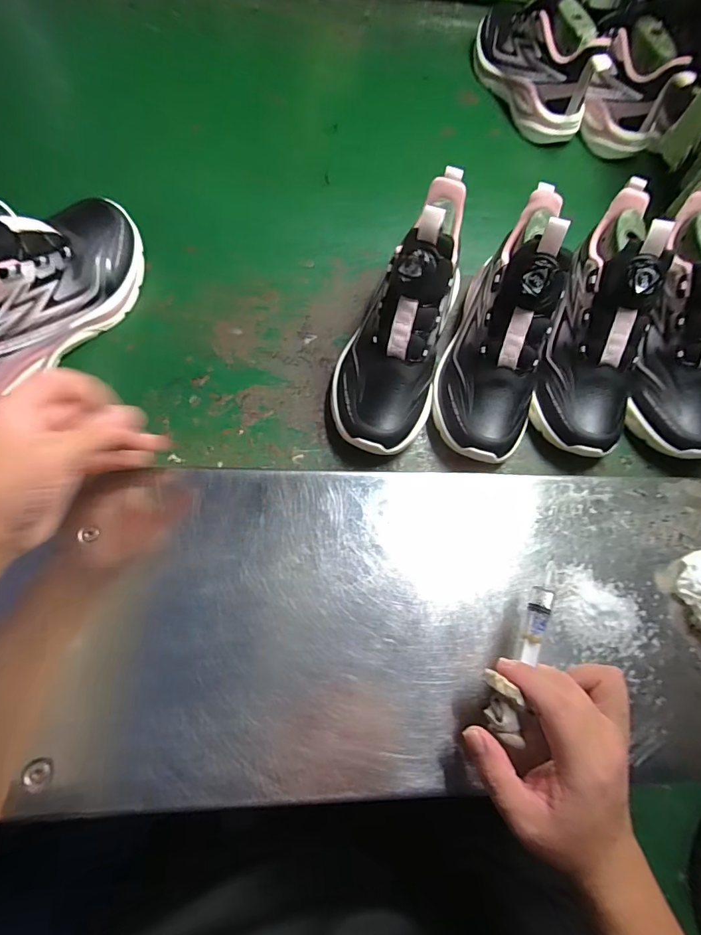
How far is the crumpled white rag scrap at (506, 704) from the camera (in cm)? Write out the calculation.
Edges: (486, 669), (523, 748)
Actual size ≈ 5.5 cm
Size in pixels = √((523 - 486)² + (748 - 669)²) = 87 px
Focal length ≈ 440 px
Distance from the camera = focal length · actual size / size in pixels = 440 · 5.5 / 87 = 27.8 cm
